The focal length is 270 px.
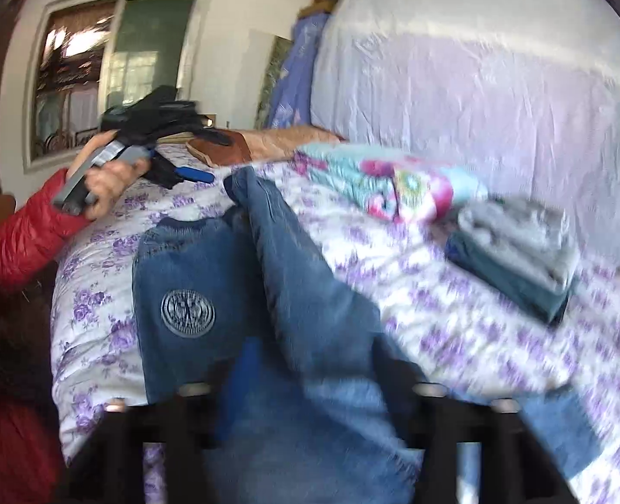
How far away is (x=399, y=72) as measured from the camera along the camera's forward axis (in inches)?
30.79

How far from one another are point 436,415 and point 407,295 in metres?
0.280

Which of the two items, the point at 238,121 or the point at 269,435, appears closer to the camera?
the point at 269,435

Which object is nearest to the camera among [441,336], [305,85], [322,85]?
[441,336]

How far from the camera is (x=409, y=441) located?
2.43 inches

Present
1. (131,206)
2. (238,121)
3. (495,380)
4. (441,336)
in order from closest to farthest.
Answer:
(495,380) → (441,336) → (131,206) → (238,121)

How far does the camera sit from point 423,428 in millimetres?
61

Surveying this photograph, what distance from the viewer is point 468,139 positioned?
678 mm

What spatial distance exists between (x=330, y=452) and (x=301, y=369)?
2.45 inches

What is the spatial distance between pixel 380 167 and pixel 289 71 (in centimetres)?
133.1

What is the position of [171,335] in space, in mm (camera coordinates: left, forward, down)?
(115, 191, 67)

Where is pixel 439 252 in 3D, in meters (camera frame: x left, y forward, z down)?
(-0.243, 0.459, -0.003)

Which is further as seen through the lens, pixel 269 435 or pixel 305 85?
pixel 305 85

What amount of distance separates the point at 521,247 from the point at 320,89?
109.6 centimetres

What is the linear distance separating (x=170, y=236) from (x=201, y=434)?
0.258 meters

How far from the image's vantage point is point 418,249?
43.8 centimetres

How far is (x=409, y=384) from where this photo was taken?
0.259ft

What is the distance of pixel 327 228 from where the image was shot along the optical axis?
428 millimetres

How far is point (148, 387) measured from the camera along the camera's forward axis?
0.146 meters

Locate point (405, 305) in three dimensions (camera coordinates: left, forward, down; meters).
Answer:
(-0.118, 0.307, 0.065)

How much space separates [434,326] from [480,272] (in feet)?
0.630

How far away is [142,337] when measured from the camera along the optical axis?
0.178 metres

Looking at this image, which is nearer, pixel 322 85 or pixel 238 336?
pixel 238 336
